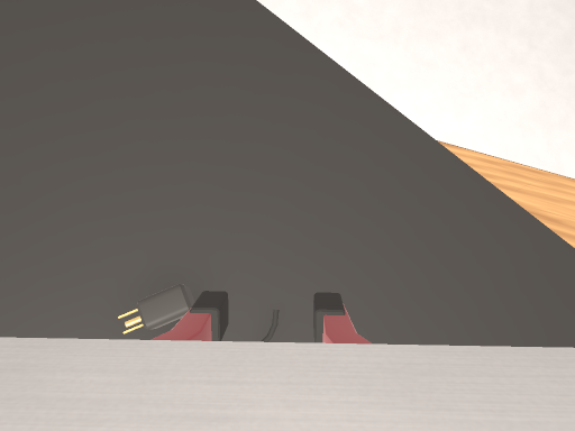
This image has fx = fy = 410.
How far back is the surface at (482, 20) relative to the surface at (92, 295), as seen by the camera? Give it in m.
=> 0.855 m
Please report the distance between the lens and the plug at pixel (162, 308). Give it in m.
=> 0.319 m
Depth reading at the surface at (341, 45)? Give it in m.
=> 1.148 m
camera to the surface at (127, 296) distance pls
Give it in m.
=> 0.354 m
